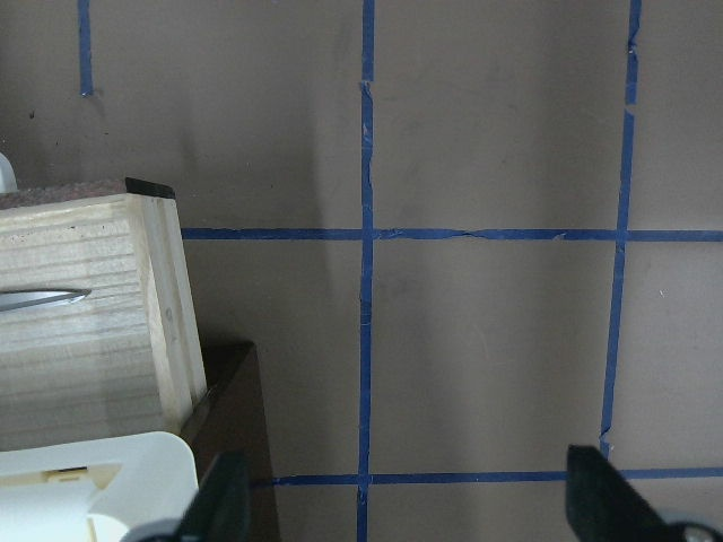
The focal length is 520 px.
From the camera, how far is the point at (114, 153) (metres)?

0.46 m

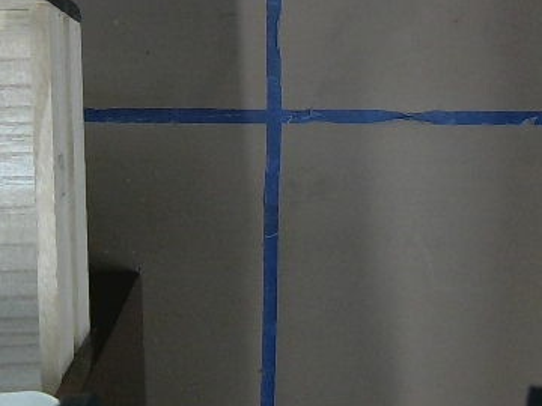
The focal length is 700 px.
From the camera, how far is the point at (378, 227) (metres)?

0.50 m

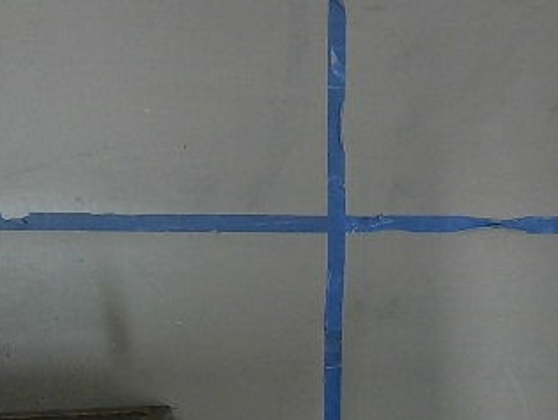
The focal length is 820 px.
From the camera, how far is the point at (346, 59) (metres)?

0.47 m

